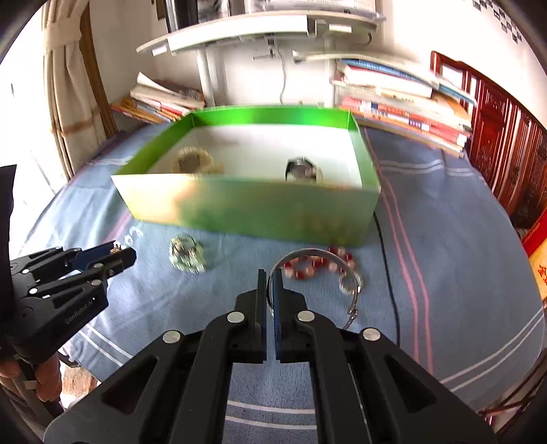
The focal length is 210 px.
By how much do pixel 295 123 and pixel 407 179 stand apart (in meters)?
0.195

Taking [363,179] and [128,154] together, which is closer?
[363,179]

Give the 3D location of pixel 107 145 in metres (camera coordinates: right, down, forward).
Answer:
(-0.489, -0.232, 0.462)

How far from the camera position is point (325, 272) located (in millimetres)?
180

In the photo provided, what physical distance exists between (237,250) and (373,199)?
0.433ft

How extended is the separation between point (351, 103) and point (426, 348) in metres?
0.437

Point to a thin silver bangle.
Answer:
(318, 270)

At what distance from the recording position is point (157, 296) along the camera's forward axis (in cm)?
17.0

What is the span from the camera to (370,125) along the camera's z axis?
1.185ft

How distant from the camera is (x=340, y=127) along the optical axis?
0.964ft

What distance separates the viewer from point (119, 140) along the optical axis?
0.489m

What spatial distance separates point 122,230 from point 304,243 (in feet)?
0.766

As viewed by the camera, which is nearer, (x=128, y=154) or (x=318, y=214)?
(x=318, y=214)

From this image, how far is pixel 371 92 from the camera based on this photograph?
0.305m

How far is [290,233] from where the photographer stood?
0.640ft

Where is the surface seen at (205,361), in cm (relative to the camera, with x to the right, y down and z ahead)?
(-2.1, 4.5, 5.5)

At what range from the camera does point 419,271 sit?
16.5 centimetres

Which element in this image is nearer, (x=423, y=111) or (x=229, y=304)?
(x=229, y=304)
